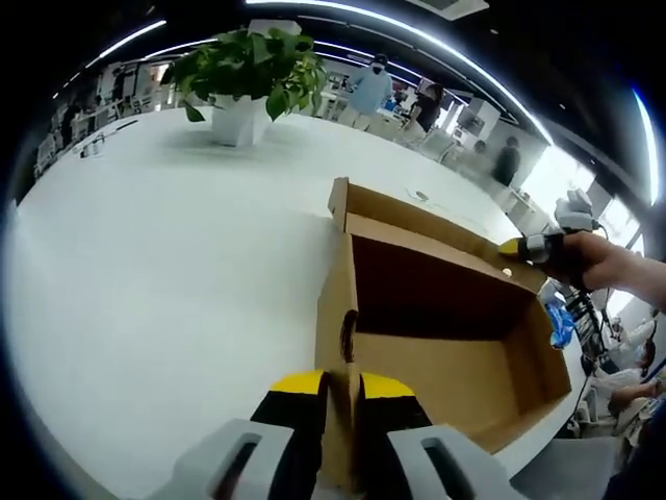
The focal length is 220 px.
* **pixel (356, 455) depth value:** 6.7 cm
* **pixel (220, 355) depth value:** 14.9 cm
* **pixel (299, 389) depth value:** 8.6 cm
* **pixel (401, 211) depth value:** 28.9 cm
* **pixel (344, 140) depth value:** 64.6 cm
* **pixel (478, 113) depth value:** 350.4 cm
